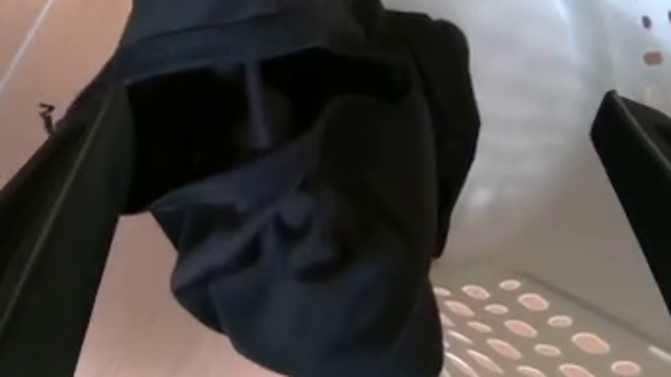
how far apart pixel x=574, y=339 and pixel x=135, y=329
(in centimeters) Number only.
34.9

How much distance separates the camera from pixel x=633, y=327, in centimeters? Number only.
43.1

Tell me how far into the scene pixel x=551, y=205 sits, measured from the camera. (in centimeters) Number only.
57.6

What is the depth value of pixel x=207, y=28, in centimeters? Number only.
19.5

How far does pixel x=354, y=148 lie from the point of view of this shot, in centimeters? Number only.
23.0

